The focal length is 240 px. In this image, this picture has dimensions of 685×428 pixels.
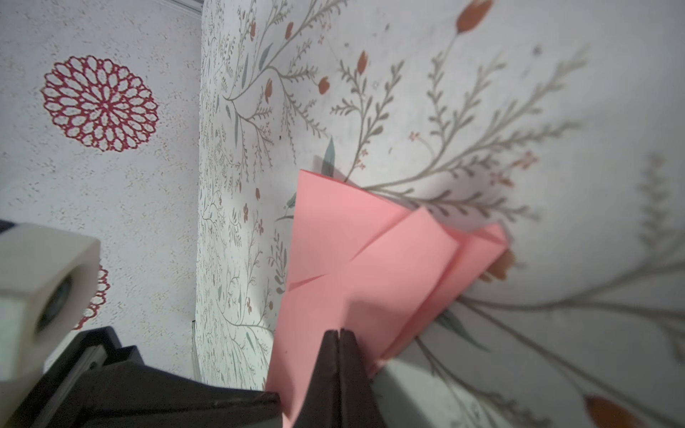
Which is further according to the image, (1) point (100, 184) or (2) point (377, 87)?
(1) point (100, 184)

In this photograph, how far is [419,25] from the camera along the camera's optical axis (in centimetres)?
7.2

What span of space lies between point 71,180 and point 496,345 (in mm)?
719

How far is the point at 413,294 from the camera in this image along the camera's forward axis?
0.071m

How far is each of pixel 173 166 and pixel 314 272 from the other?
1.992 ft

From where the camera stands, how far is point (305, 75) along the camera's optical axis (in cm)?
12.9

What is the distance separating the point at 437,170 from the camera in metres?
0.067

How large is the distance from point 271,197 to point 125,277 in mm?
611

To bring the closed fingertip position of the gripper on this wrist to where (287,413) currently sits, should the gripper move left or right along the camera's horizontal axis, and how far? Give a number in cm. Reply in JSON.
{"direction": "left", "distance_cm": 2.7}

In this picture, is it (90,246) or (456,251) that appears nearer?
(456,251)

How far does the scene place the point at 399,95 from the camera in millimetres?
78

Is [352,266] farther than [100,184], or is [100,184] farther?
[100,184]

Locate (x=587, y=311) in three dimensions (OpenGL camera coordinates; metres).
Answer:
(0.045, -0.018, -0.043)

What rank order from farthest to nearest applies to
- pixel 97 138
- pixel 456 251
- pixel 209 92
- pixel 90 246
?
pixel 97 138, pixel 209 92, pixel 90 246, pixel 456 251

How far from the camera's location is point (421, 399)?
7.1 centimetres

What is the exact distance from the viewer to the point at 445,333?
0.214ft

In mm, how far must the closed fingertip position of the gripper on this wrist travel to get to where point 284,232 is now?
77

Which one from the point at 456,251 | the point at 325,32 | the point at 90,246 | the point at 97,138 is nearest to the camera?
the point at 456,251

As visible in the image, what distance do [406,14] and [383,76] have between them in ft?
0.057

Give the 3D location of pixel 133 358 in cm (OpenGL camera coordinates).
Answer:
(-12.0, -8.1, -13.8)

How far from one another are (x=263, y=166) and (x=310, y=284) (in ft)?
0.341

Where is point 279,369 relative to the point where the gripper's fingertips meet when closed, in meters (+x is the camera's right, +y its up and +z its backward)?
(-0.035, -0.037, -0.045)

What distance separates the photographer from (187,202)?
1.962 feet

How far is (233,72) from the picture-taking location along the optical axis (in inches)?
10.45

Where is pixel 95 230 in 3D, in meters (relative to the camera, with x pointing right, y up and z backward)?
(-0.526, -0.045, -0.511)

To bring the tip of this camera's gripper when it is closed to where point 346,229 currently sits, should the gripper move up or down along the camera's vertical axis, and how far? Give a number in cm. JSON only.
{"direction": "up", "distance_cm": 4.2}

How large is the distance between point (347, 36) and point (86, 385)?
0.586 feet
